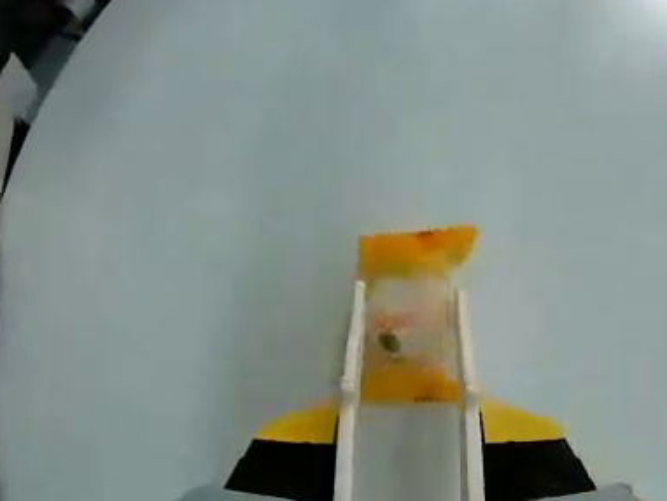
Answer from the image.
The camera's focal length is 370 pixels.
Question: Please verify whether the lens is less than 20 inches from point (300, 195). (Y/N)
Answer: Y

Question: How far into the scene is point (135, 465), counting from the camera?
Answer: 5.8 inches

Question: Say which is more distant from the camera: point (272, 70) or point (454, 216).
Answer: point (272, 70)

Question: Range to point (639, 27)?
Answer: 7.6 inches

